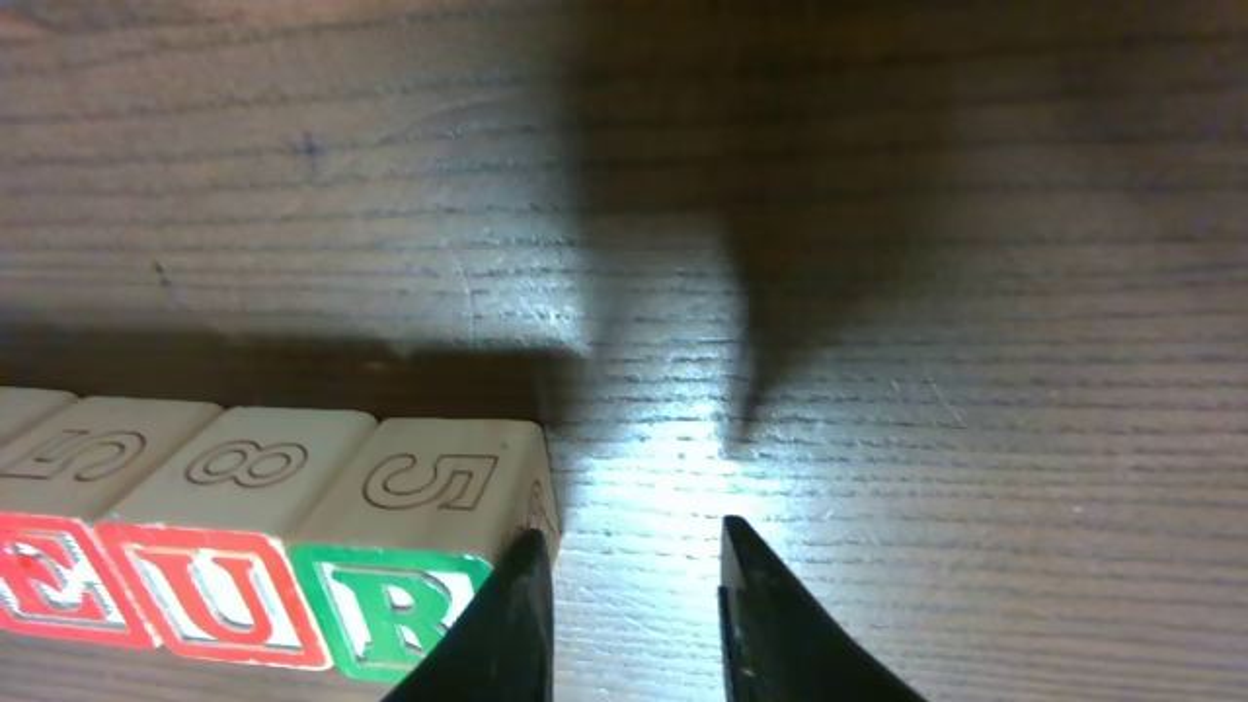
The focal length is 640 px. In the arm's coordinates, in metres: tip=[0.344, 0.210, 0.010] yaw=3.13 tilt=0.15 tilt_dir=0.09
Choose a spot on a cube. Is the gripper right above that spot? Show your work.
Cube: pixel (431, 504)
Going straight down, the gripper lands at: (634, 496)
Gap right in the picture ≈ -0.026 m
Gap up in the picture ≈ 0.013 m
Picture right, in the arm's axes = (cos(yaw), sin(yaw)) = (cos(3.13), sin(3.13)) = (-1.000, 0.012)
Picture up, in the arm's axes = (-sin(yaw), cos(yaw)) = (-0.012, -1.000)
Move = gap right × picture right + gap up × picture up = -0.026 × (-1.000, 0.012) + 0.013 × (-0.012, -1.000) = (0.026, -0.013) m
Goal = tip + move = (0.344, 0.210) + (0.026, -0.013) = (0.370, 0.197) m
Length of the move = √(0.026² + (-0.013)²) = 0.029 m
Lined up (within 0.02 m)? 0.029 ≥ 0.02, so no
